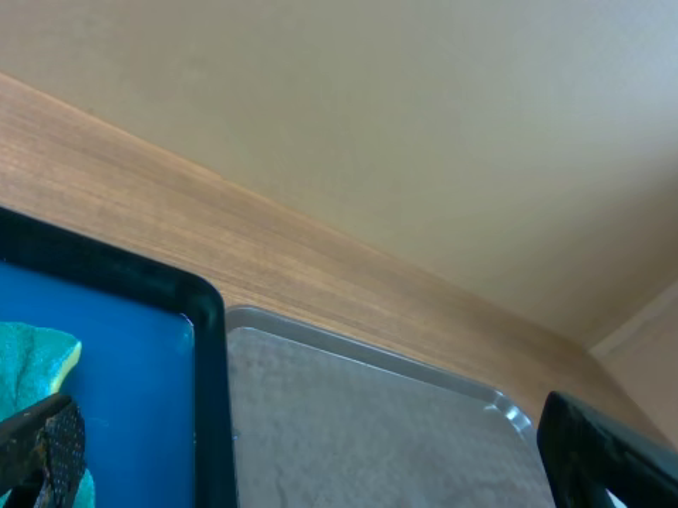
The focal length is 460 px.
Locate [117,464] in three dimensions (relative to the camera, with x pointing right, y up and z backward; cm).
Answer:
(-11.7, -11.2, -23.4)

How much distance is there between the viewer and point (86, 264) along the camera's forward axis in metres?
0.30

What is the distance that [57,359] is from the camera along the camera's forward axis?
227 mm

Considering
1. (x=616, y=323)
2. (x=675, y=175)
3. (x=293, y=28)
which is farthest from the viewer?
(x=616, y=323)

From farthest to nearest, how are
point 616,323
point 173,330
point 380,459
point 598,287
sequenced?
point 616,323 > point 598,287 > point 380,459 > point 173,330

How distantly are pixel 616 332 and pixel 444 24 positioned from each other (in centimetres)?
79.5

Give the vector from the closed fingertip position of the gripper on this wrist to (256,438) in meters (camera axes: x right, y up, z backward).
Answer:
(-0.050, -0.091, -0.212)

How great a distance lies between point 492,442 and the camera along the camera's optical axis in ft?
1.60

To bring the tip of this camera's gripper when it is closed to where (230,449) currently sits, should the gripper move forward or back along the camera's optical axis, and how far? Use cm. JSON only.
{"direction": "forward", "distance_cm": 15.1}

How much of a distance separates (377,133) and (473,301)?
14.64 inches

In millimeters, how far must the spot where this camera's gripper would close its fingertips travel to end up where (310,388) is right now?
295

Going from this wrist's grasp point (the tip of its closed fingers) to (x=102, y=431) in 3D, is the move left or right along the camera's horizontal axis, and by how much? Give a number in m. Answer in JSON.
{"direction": "left", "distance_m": 0.123}

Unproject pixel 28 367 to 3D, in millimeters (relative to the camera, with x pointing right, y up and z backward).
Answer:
(-153, -56, -215)

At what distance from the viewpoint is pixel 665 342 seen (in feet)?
3.07

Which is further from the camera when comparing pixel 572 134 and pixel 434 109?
pixel 572 134

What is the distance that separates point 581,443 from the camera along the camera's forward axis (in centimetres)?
8.2

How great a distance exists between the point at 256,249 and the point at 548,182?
1.625ft

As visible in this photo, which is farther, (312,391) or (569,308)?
(569,308)

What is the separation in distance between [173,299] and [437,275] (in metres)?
0.56

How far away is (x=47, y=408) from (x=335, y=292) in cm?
46.7

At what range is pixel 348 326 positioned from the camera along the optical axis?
0.50 metres

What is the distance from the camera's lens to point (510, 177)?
2.361 ft

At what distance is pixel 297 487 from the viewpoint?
0.976ft

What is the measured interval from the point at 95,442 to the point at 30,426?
0.627ft

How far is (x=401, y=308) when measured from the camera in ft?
2.04

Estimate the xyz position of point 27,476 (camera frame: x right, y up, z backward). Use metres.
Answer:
(-0.054, -0.039, -0.076)
